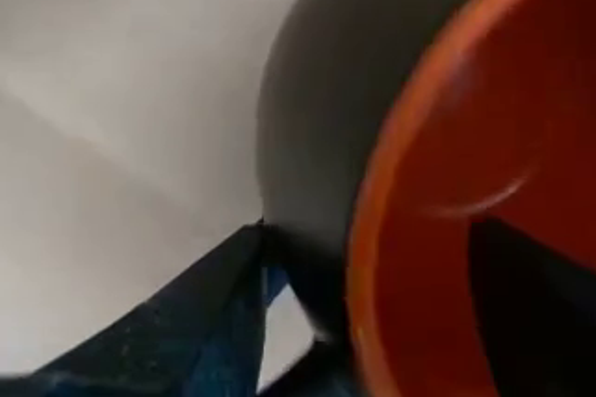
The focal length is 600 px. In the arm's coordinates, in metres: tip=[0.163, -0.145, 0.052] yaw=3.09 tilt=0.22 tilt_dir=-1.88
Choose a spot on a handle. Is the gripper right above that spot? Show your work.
Handle: at (309, 390)
Spot straight below the gripper: (366, 259)
Gap right in the picture ≈ -0.011 m
Gap up in the picture ≈ -0.018 m
Picture right, in the arm's axes = (cos(yaw), sin(yaw)) = (cos(3.09), sin(3.09)) = (-0.999, 0.052)
Picture up, in the arm's axes = (-sin(yaw), cos(yaw)) = (-0.052, -0.999)
Move = gap right × picture right + gap up × picture up = -0.011 × (-0.999, 0.052) + (-0.018) × (-0.052, -0.999) = (0.012, 0.017) m
New position = tip + move = (0.163, -0.145) + (0.012, 0.017) = (0.175, -0.128) m
Distance to move = √(0.012² + 0.017²) = 0.021 m
Lined up (within 0.02 m)? 0.021 ≥ 0.02, so no
